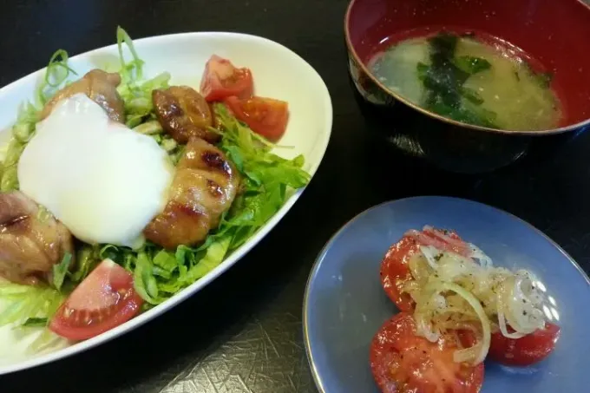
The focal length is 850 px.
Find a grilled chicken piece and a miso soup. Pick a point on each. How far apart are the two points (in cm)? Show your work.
Grilled chicken piece: at (195, 197), depth ≈ 37.3 cm
Miso soup: at (469, 81), depth ≈ 40.7 cm
Offset across the image ≈ 13.9 cm
Depth offset = 40.7 − 37.3 = 3.4 cm
Total distance = √(offset across the image² + depth offset²) = √(13.9² + 3.4²) = 14.3 cm
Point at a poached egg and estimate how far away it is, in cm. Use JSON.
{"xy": [95, 173], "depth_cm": 37.1}
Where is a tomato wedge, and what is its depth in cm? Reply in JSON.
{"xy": [97, 304], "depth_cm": 35.0}
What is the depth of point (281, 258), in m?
0.385
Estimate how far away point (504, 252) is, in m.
0.368
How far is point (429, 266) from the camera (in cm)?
34.3
